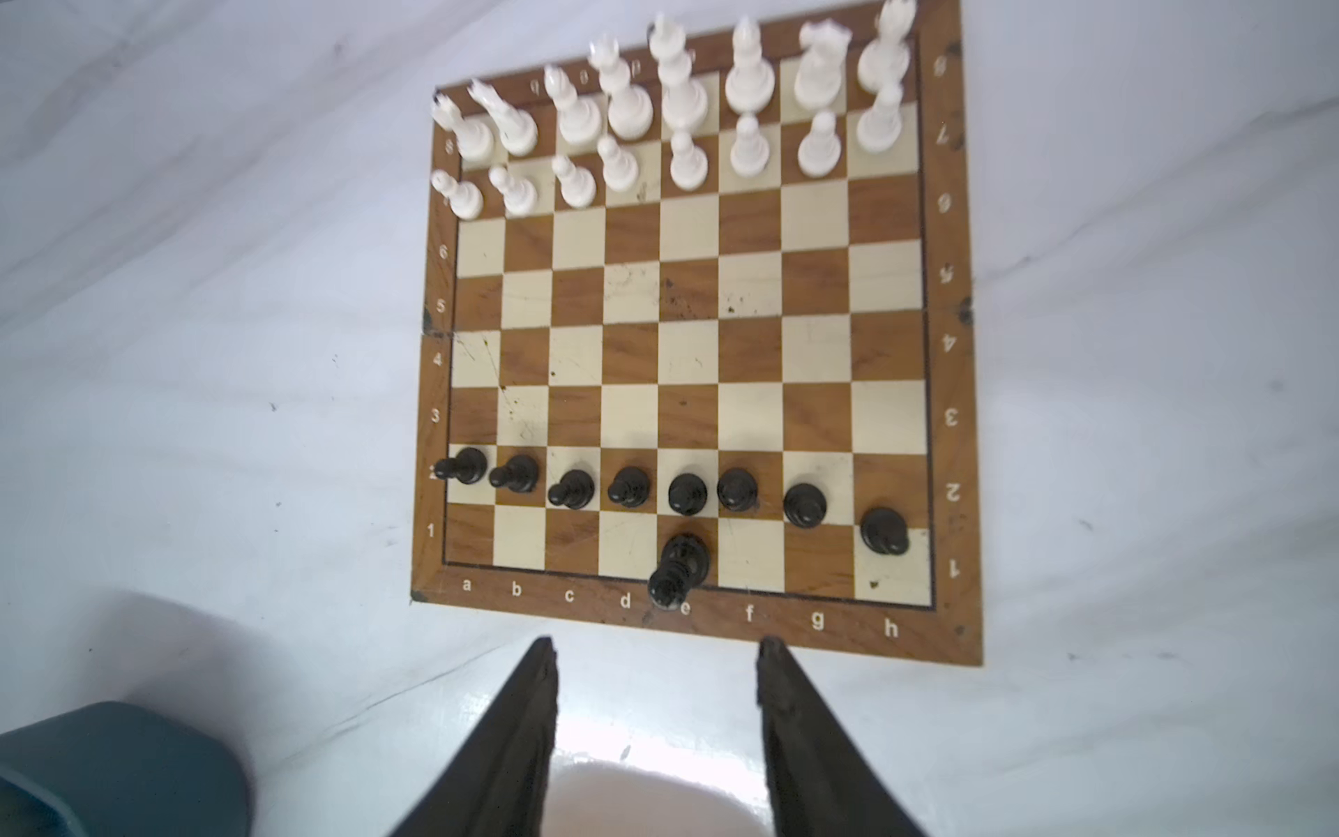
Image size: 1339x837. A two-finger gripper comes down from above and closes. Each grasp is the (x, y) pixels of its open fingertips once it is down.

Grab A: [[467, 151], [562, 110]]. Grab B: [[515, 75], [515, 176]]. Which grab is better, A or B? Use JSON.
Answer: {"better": "B", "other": "blocked"}

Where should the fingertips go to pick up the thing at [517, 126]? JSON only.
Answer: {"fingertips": [[510, 81], [516, 170]]}

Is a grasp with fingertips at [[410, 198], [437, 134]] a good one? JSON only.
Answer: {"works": false, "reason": "misses"}

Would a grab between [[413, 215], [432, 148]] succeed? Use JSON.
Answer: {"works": false, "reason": "misses"}

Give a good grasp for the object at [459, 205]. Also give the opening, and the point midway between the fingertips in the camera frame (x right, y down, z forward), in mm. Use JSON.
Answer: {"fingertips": [[446, 220], [481, 178]], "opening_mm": 25, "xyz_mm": [-90, -88, 224]}

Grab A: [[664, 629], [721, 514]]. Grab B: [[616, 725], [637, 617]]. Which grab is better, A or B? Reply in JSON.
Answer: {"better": "A", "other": "misses"}

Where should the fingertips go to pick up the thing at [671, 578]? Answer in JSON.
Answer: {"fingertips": [[676, 621], [697, 513]]}

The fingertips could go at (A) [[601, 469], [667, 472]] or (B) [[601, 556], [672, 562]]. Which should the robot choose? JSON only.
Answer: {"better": "A", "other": "misses"}

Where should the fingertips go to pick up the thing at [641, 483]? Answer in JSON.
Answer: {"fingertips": [[599, 489], [669, 488]]}

